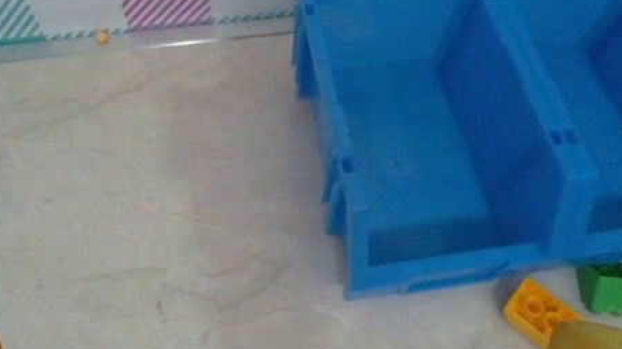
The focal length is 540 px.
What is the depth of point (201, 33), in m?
0.557
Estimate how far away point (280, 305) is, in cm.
41.1
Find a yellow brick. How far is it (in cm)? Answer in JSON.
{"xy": [531, 311], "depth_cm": 40.1}
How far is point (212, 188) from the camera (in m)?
0.460
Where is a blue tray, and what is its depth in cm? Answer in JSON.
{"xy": [516, 106], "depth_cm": 38.9}
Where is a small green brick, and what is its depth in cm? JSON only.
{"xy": [611, 285], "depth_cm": 39.3}
